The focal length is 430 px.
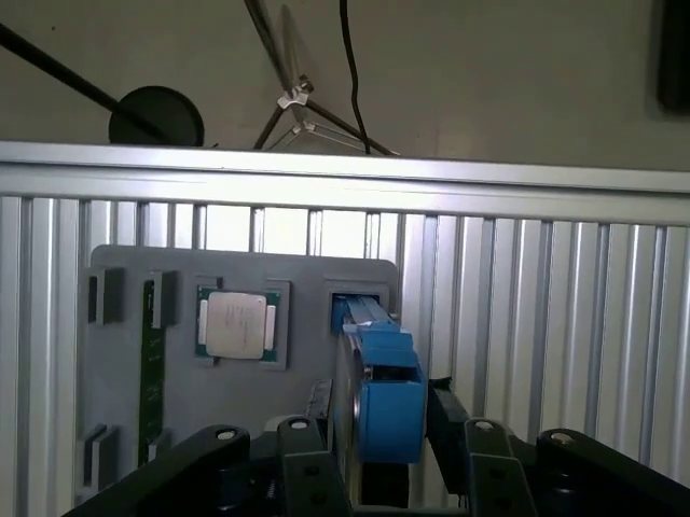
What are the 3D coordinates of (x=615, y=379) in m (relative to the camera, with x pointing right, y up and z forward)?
(0.192, -0.082, 0.300)

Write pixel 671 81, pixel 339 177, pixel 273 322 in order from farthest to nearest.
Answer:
pixel 671 81 → pixel 339 177 → pixel 273 322

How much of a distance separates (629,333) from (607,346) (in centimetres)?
1.8

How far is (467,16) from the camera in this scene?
3.503 ft

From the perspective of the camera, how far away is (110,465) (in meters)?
0.273

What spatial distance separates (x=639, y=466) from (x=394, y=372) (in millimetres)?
71

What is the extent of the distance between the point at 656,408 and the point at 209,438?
1.072ft

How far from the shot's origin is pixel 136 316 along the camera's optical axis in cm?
28.1

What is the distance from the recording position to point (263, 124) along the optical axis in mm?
1051

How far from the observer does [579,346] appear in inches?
11.79

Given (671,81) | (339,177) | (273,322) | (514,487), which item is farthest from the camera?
(671,81)

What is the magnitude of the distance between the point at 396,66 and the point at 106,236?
949mm

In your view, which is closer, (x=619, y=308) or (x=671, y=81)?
(x=619, y=308)

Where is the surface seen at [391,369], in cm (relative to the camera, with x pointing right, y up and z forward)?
(1.6, -3.6, 14.6)

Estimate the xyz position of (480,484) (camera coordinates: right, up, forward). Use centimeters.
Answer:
(2.7, -4.3, 8.3)

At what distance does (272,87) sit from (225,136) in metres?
0.166

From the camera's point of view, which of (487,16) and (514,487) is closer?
(514,487)

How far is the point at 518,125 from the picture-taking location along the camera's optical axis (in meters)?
1.065

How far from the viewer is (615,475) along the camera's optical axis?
0.094m

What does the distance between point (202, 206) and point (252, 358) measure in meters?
0.111

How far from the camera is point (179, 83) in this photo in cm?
105.1

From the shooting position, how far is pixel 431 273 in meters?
0.298

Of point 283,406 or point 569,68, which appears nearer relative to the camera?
point 283,406
